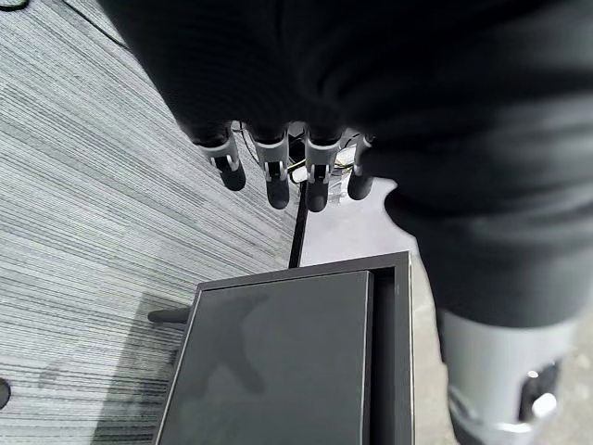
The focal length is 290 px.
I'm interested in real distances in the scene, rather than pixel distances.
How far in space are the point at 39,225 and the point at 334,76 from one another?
0.692 meters

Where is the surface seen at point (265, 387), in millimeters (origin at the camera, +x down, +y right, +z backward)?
(179, -45, -353)

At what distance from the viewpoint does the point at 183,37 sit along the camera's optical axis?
0.060 meters

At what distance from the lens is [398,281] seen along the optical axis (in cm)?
30.2

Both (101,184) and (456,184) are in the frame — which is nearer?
(456,184)

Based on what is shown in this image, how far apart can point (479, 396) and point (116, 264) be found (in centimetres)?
71.4

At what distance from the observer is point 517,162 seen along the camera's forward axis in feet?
0.173

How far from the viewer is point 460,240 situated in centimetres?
6.8

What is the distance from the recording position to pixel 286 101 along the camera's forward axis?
7.7cm

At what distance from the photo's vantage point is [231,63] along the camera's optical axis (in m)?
0.066

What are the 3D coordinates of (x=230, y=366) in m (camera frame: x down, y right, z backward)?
(0.175, -0.100, -0.400)

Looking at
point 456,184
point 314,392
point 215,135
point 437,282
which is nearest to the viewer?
point 456,184

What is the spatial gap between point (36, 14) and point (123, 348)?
2.333 ft

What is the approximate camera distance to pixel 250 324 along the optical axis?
1.333 feet

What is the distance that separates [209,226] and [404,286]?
64.6 cm

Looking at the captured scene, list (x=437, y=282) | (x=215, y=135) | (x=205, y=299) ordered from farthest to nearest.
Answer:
(x=205, y=299) → (x=215, y=135) → (x=437, y=282)

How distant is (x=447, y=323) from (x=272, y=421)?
31.3 cm

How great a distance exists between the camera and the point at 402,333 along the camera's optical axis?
11.04 inches

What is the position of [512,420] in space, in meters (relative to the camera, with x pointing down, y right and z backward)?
(0.054, 0.062, -0.086)

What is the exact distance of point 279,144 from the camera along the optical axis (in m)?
0.141

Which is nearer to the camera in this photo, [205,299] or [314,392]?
[314,392]

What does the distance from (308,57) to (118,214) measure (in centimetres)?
71.7

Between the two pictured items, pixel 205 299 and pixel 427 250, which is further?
pixel 205 299
